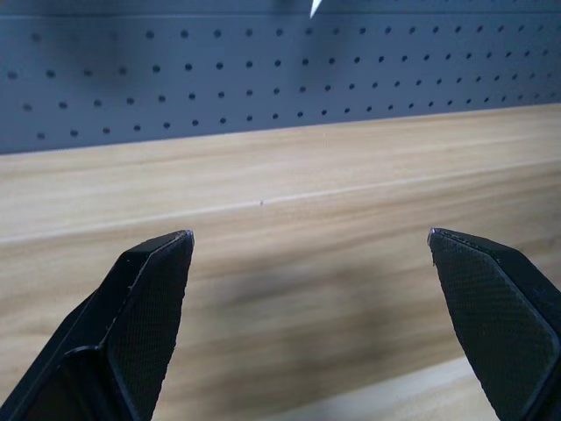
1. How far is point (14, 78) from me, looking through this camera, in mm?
253 mm
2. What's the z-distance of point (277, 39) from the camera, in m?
0.278 m
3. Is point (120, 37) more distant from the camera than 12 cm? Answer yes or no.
yes
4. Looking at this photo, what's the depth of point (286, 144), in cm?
31.6 cm
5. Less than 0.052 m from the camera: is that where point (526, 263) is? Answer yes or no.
no
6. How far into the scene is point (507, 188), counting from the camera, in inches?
11.1 in
